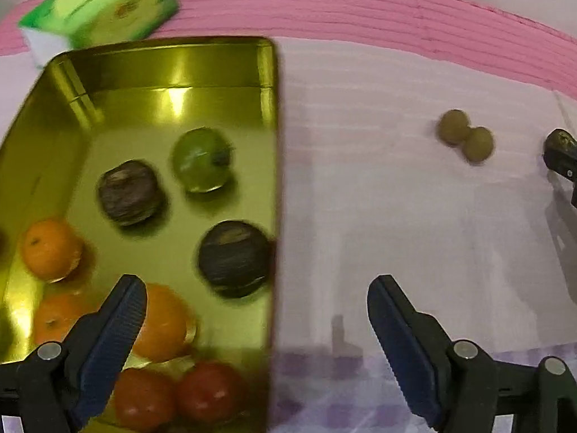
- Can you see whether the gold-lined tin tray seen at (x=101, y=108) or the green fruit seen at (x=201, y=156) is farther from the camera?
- It's the gold-lined tin tray.
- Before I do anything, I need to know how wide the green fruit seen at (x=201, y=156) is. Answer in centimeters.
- About 3.4 cm across.
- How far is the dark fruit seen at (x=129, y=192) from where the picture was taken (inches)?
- 7.5 in from the camera.
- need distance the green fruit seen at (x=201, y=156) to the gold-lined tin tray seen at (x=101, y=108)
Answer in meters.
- Close to 0.120 m.
